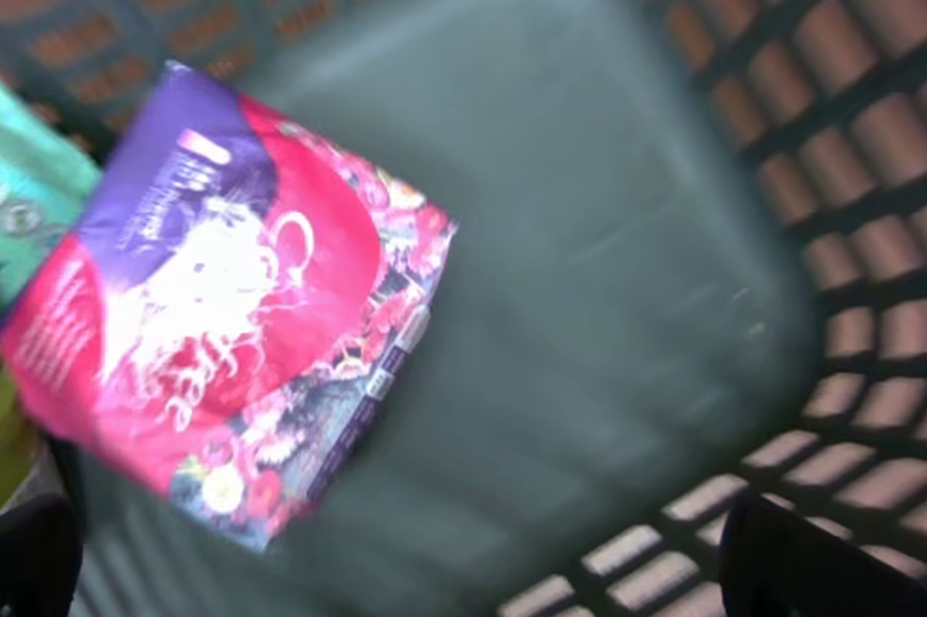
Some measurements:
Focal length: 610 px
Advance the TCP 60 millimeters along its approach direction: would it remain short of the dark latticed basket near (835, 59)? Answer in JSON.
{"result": true}

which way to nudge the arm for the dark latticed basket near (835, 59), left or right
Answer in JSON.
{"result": "right"}

